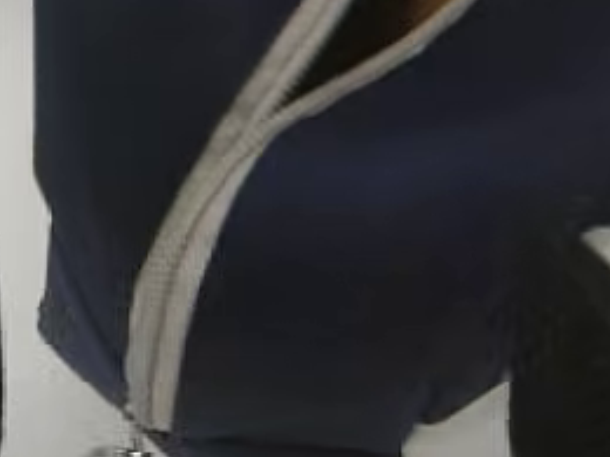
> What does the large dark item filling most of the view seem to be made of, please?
Fabric
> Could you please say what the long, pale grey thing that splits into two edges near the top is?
A partly open zip
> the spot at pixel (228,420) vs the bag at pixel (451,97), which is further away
The spot at pixel (228,420).
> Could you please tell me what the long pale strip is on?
The long pale strip is on the dark navy item.
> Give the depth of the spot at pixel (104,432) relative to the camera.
338mm.
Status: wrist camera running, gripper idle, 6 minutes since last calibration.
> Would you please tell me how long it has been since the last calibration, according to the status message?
6 minutes
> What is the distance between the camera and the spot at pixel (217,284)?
188mm.
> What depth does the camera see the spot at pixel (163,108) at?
188mm.
